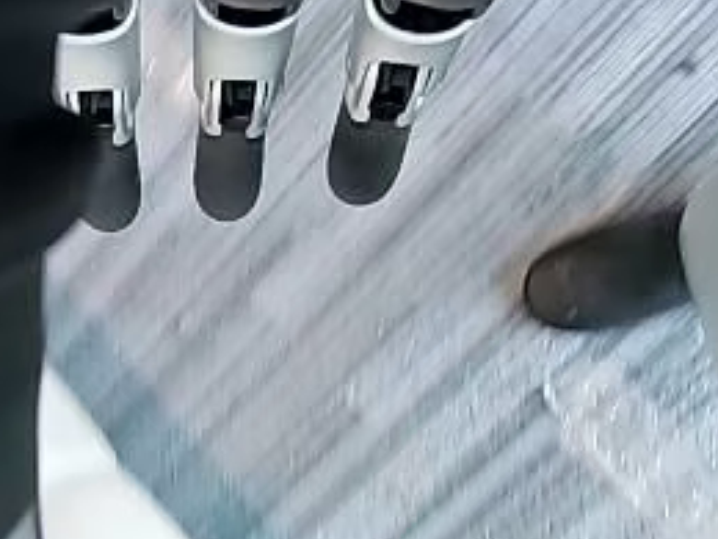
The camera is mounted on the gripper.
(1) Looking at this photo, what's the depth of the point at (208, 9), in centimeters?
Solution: 14.1 cm
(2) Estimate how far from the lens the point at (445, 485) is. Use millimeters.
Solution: 602 mm
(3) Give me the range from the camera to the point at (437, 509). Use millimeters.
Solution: 601 mm
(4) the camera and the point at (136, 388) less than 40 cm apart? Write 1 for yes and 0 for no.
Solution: 0
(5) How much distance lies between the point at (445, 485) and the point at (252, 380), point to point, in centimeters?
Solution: 15.3 cm
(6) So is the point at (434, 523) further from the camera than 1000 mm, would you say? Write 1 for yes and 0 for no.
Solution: 0
